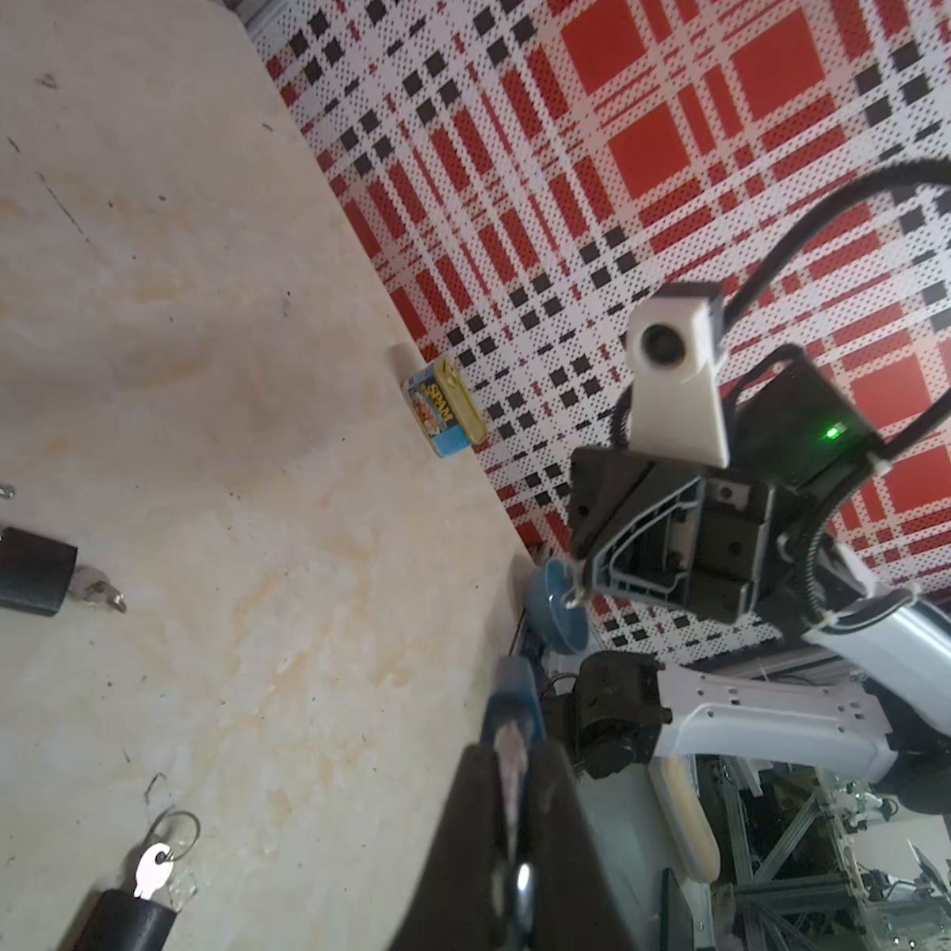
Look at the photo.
Which vertical image direction gets the gripper lined up with the key near (154, 866)?
down
Looking at this photo, which direction (right or left) should the gripper shift to line up with the key near (154, 866)?
left
Determine whether the gripper lies to the right or left of the black padlock near (32, 563) in image coordinates.
right
Quick one: in the image, is the black padlock near (32, 563) down or up from the key near (154, 866)?
up
